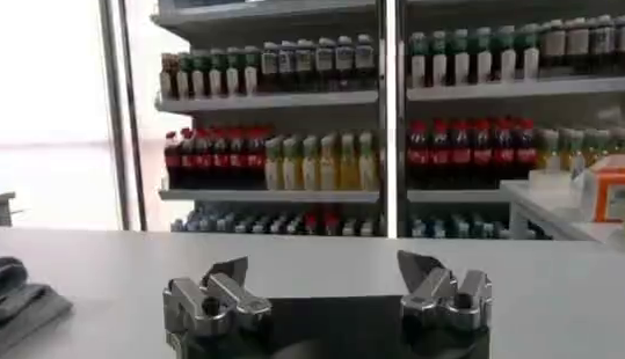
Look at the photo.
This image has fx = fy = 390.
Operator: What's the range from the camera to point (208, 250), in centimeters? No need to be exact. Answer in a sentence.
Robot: From the lens, point (208, 250) is about 63 cm away.
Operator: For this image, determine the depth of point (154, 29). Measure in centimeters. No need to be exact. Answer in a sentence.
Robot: The range from the camera to point (154, 29) is 217 cm.
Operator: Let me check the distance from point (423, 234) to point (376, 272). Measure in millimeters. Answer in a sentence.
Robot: Going straight from point (423, 234) to point (376, 272) covers 974 mm.
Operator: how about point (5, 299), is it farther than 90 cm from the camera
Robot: no
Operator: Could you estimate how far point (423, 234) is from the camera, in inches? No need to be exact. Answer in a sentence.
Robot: Relative to the camera, point (423, 234) sits at a depth of 56 in.
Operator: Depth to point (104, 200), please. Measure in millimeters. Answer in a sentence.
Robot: From the viewpoint of this photo, point (104, 200) is 2422 mm away.
